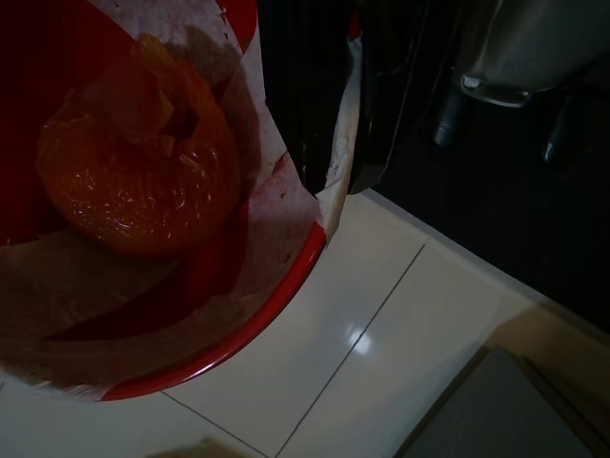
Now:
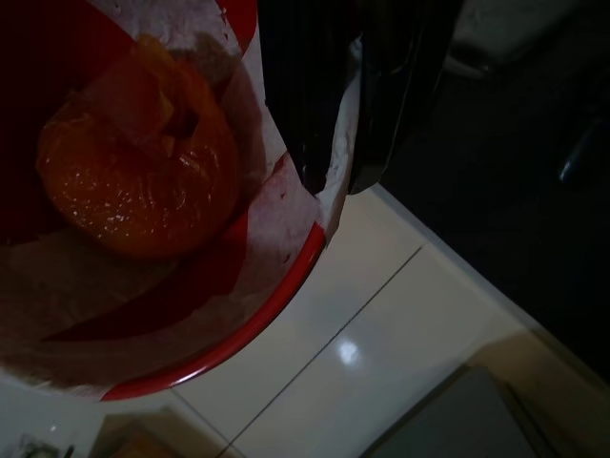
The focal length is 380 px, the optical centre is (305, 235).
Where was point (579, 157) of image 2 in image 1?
[558, 137]
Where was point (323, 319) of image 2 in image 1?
[342, 327]
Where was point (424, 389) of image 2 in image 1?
[449, 376]
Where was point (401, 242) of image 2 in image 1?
[405, 242]
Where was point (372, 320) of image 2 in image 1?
[389, 320]
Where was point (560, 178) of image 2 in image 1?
[545, 159]
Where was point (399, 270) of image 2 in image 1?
[407, 269]
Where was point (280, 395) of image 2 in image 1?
[313, 406]
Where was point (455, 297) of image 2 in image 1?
[463, 285]
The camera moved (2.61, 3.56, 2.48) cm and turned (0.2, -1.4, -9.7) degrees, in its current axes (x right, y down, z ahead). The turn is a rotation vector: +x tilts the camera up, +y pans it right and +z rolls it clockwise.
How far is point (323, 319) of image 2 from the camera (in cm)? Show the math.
In image 1: (342, 327)
Lens distortion: small
Without the rotation = (342, 327) rotated by (-0.2, 1.4, 9.7) degrees = (335, 334)
Shift in y = 334 - 319 = 15 px
Pixels from centre = 334 - 235 = 99 px
Depth = (focal length × move down - pixels from centre × move ahead) / shift = (380 × 3.56 - 99 × 2.48) / 15 = (1352.8 - 245.52) / 15 = 1107.28 / 15 = 73.8 cm
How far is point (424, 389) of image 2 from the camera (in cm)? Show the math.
In image 1: (449, 376)
Lens distortion: small
Without the rotation = (449, 376) rotated by (-0.2, 1.4, 9.7) degrees = (434, 402)
Shift in y = 402 - 389 = 13 px
Pixels from centre = 402 - 235 = 167 px
Depth = (focal length × move down - pixels from centre × move ahead) / shift = (380 × 3.56 - 167 × 2.48) / 13 = (1352.8 - 414.16) / 13 = 938.64 / 13 = 72.2 cm
